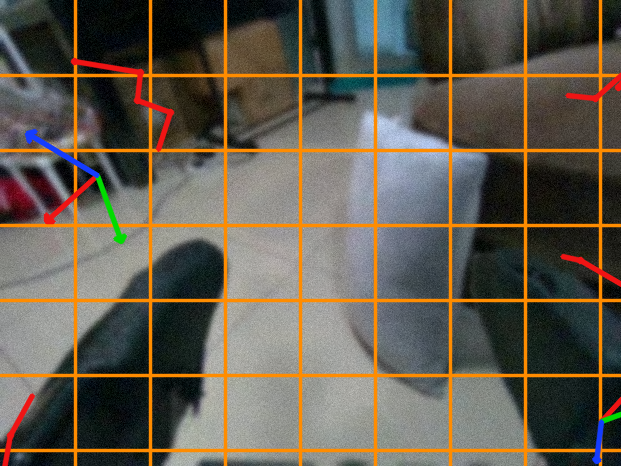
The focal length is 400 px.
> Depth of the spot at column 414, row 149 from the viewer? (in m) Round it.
0.52 metres.
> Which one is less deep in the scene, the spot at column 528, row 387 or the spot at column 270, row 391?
The spot at column 528, row 387.
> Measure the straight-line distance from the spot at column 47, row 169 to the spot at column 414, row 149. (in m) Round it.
1.33 metres.
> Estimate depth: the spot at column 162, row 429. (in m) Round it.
0.07 metres.
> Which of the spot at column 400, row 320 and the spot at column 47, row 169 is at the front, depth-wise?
The spot at column 400, row 320.
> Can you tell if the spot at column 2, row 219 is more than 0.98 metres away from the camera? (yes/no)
Yes.
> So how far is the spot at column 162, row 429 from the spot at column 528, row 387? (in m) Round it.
0.07 metres.
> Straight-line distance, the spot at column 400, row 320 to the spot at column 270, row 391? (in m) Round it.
0.28 metres.
